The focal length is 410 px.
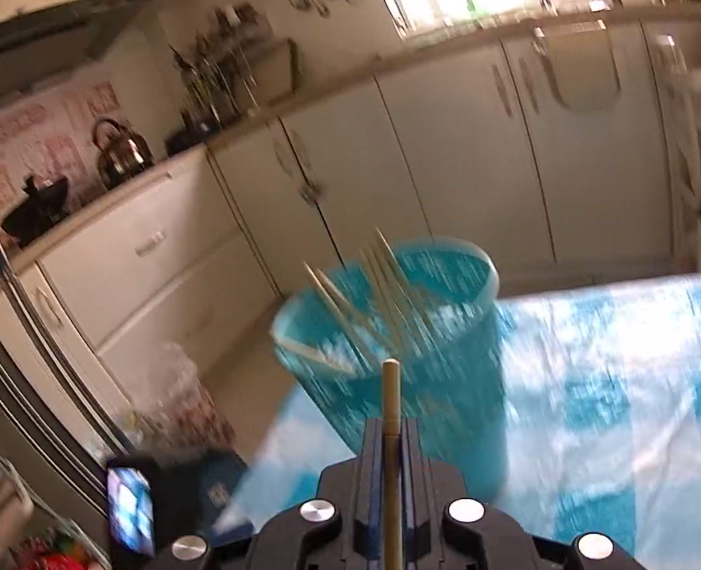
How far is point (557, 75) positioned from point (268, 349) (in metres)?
1.323

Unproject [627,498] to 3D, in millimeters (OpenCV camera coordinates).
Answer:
(189, 144, 207)

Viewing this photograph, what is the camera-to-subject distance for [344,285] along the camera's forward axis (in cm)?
31.0

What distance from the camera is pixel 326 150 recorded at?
1.313 meters

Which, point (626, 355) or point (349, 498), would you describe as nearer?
point (349, 498)

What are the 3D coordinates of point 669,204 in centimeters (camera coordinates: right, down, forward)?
(87.7, -25.6, 88.0)

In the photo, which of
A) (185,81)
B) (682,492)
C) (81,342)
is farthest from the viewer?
(185,81)

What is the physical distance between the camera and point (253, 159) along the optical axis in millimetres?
1454

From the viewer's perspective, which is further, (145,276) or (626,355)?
(145,276)

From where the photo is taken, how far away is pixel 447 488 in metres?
0.085

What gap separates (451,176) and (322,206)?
479 mm

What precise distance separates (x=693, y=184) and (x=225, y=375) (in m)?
1.616

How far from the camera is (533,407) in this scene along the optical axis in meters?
0.317

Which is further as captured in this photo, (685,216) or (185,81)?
(185,81)

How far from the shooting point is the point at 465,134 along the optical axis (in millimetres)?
1084

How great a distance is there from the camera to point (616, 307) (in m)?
0.375

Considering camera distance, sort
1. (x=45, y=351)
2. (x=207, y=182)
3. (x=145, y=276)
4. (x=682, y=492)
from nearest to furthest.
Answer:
(x=682, y=492) → (x=45, y=351) → (x=145, y=276) → (x=207, y=182)

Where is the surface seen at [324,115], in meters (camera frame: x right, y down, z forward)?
(-0.094, -0.547, 1.246)

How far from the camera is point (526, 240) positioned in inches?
46.20

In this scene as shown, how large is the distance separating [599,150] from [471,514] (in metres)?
1.138

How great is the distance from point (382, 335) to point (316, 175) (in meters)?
1.192

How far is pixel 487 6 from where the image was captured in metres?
1.300

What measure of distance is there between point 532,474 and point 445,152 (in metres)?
1.037
